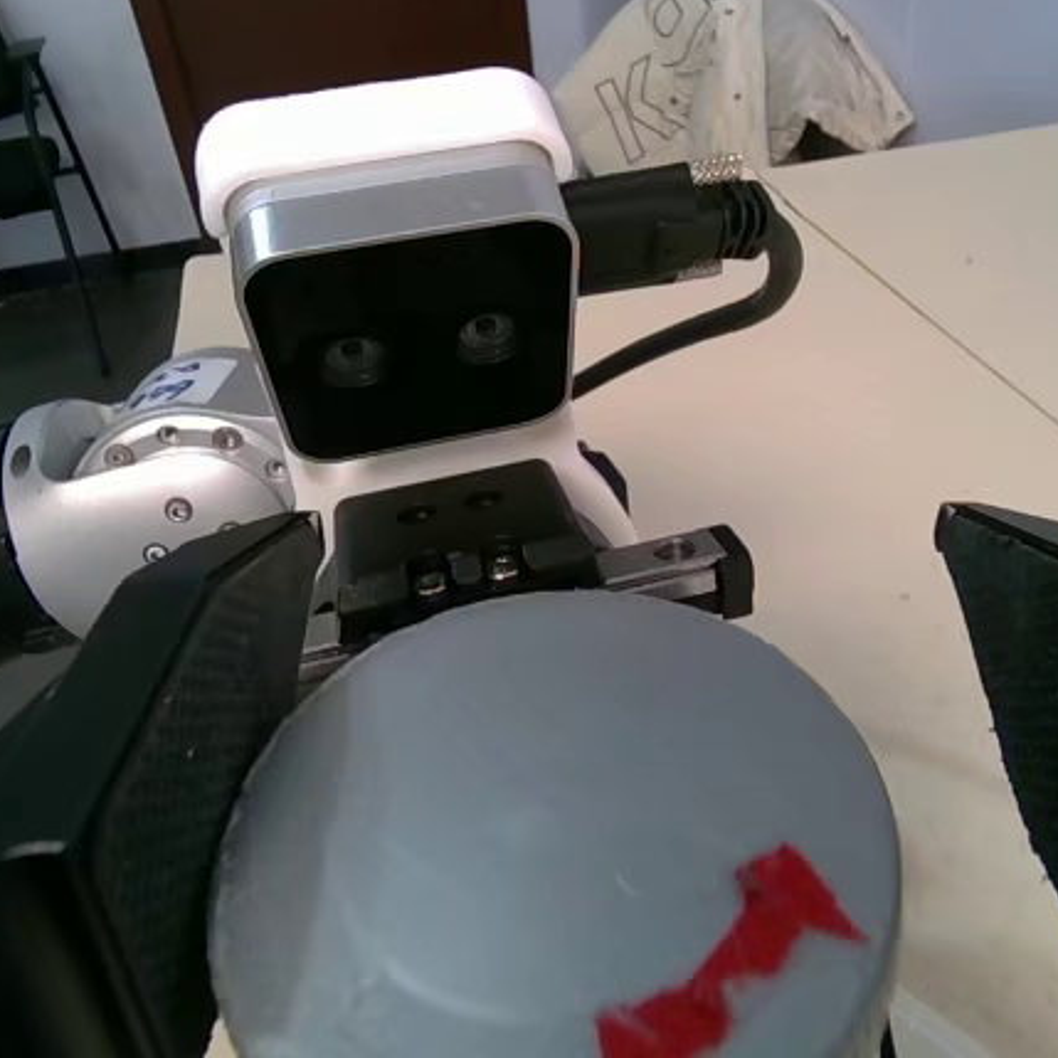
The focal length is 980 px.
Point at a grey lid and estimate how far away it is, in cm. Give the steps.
Position in the image: (489, 837)
Opposite edges: (233, 824), (893, 824)
Apparent size = 893 - 233 = 660 px
Actual size ≈ 4.8 cm
Depth = focal length * actual size / apparent size = 980 * 4.8 / 660 = 7.1 cm
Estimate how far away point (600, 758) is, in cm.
7.4
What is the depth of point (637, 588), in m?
0.14
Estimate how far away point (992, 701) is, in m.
0.09
